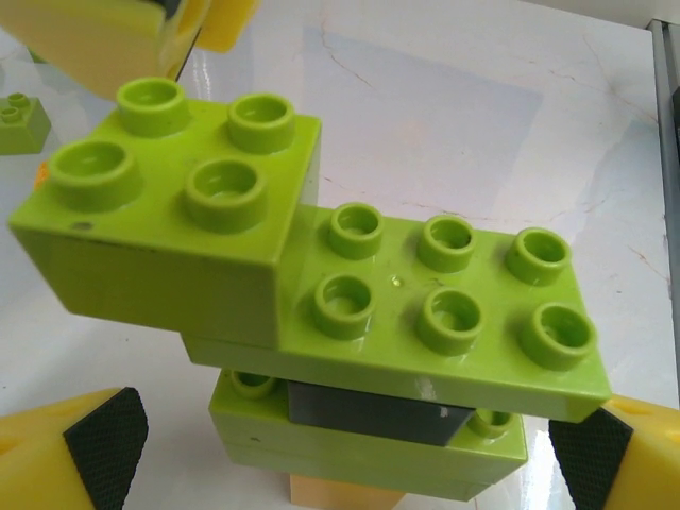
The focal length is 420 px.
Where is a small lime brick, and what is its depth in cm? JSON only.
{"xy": [22, 119], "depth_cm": 23.6}
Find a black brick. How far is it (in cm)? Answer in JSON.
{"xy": [372, 409], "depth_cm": 7.3}
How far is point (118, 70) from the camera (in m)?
0.071
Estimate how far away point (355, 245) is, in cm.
7.1
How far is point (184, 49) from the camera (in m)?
0.076
